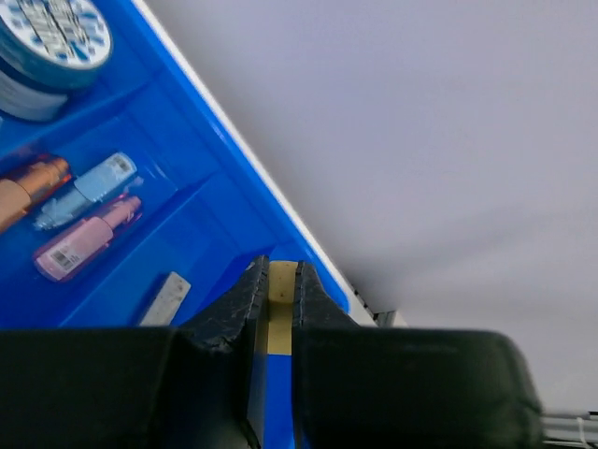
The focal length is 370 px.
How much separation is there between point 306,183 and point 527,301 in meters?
0.340

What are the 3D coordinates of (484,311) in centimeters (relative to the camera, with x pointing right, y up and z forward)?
(27.0, -12.1, 53.0)

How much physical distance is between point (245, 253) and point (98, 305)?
0.437 ft

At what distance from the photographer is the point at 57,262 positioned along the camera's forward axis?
0.740ft

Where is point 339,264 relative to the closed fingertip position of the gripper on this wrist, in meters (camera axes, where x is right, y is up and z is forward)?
(0.068, -0.039, 0.415)

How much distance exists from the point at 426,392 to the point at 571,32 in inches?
15.35

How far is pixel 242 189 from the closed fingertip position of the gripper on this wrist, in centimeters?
16.2

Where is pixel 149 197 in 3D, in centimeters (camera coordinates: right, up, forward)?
(-12.3, 2.5, 30.2)

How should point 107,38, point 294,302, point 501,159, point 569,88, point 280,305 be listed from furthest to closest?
1. point 501,159
2. point 569,88
3. point 107,38
4. point 280,305
5. point 294,302

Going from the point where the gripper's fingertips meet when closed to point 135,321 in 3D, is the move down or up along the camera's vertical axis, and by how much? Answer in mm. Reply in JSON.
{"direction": "down", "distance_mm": 52}

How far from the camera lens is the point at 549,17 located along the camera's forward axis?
0.301 metres

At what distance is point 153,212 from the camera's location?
0.989 feet

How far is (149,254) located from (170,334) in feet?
0.889

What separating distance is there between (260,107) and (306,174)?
0.335ft

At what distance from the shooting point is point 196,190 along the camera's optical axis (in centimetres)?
27.5

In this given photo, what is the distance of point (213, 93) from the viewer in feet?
1.474

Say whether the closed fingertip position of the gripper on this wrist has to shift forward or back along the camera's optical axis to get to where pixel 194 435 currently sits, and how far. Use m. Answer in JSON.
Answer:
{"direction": "back", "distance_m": 0.096}

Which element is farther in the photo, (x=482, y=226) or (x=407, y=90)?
(x=482, y=226)

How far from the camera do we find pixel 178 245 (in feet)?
1.031

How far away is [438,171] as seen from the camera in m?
0.419

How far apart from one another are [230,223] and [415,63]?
0.775ft

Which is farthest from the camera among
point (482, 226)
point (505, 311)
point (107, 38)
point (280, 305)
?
point (505, 311)

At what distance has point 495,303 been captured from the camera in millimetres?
515

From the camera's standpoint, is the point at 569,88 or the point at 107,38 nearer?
the point at 107,38

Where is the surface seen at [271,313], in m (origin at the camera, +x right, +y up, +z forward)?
(-0.009, -0.028, 0.120)

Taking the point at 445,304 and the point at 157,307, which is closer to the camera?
the point at 157,307

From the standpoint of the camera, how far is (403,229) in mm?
486
